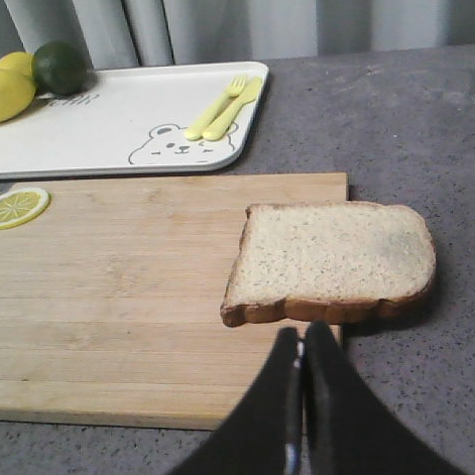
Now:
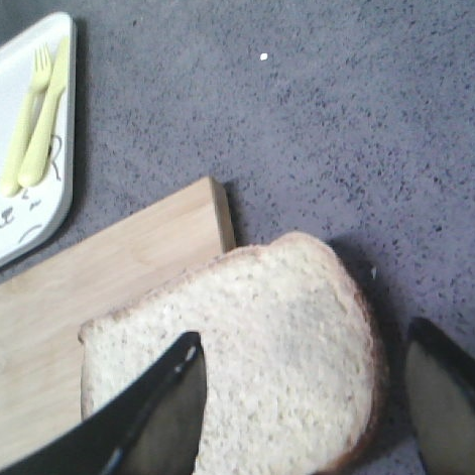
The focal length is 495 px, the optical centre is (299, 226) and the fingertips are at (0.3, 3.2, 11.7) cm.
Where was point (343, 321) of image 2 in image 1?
[420, 249]
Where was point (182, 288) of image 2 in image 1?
[324, 207]
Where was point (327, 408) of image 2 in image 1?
[399, 278]
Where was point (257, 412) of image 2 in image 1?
[357, 269]
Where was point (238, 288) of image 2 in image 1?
[360, 218]
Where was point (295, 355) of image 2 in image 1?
[387, 253]
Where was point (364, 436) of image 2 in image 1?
[418, 293]
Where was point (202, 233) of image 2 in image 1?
[334, 195]
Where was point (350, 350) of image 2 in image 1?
[420, 260]
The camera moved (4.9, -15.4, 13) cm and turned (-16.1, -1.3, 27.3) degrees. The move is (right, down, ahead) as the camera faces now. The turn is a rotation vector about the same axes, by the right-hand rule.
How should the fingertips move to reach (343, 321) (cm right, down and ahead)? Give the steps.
Same point in image 1: (420, 249)
Lens distortion: small
With the camera's turn undone = (420, 249) rotated by (16.1, 1.3, -27.3) degrees = (400, 48)
Shift in y = 48 - 321 = -273 px
Pixels from centre = 48 - 226 = -178 px
Depth = (focal length * move down - pixels from centre * move ahead) / shift = (495 * (-15.4) - (-178) * 13) / (-273) = (-7623 - (-2314)) / (-273) = -5309 / (-273) = 19.4 cm
Right of the camera = (x - centre x) * depth / focal length = (343 - 299) * 19.4 / 495 = 1.7 cm
Down from the camera = (y - centre y) * depth / focal length = (321 - 226) * 19.4 / 495 = 3.7 cm
Offset = (right, down, depth) - fingertips = (1.7, 3.7, 19.4) - (0.3, 3.2, 11.7) = (1.4, 0.5, 7.7) cm
Is that point where the fingertips would close? no
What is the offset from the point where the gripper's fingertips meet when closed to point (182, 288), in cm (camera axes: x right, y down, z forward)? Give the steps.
Same point in image 1: (324, 207)
Lens distortion: small
With the camera's turn undone = (324, 207) rotated by (16.1, 1.3, -27.3) degrees = (290, 55)
Shift in y = 55 - 288 = -233 px
Pixels from centre = 55 - 226 = -171 px
Depth = (focal length * move down - pixels from centre * move ahead) / shift = (495 * (-15.4) - (-171) * 13) / (-233) = (-7623 - (-2223)) / (-233) = -5400 / (-233) = 23.2 cm
Right of the camera = (x - centre x) * depth / focal length = (182 - 299) * 23.2 / 495 = -5.5 cm
Down from the camera = (y - centre y) * depth / focal length = (288 - 226) * 23.2 / 495 = 2.9 cm
Offset = (right, down, depth) - fingertips = (-5.5, 2.9, 23.2) - (0.3, 3.2, 11.7) = (-5.8, -0.3, 11.5) cm
Is that point where the fingertips would close? no
